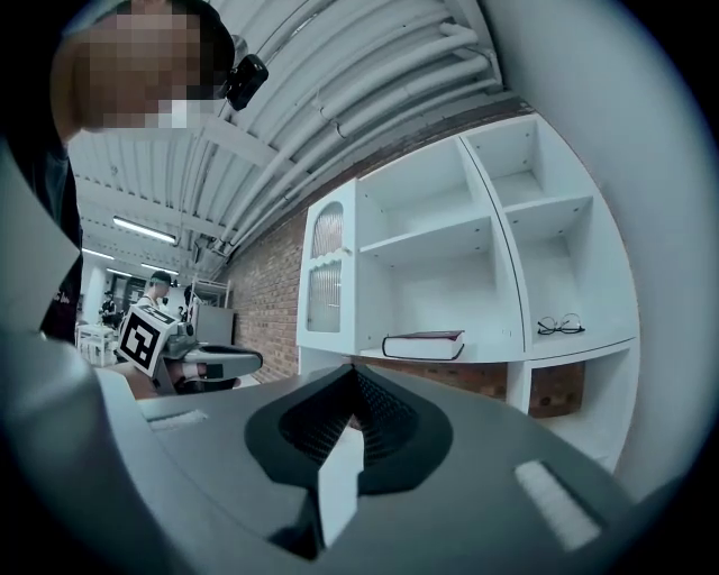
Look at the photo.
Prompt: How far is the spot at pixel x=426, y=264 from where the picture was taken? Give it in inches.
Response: 25.0 in.

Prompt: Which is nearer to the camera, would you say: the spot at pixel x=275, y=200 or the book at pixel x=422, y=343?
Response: The book at pixel x=422, y=343.

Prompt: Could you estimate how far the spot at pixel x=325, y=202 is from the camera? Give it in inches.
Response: 27.6 in.

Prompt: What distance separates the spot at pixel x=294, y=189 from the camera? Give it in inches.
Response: 54.2 in.

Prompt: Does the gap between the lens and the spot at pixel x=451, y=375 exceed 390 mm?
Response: Yes.

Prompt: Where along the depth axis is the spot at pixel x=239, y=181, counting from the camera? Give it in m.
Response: 1.609 m.

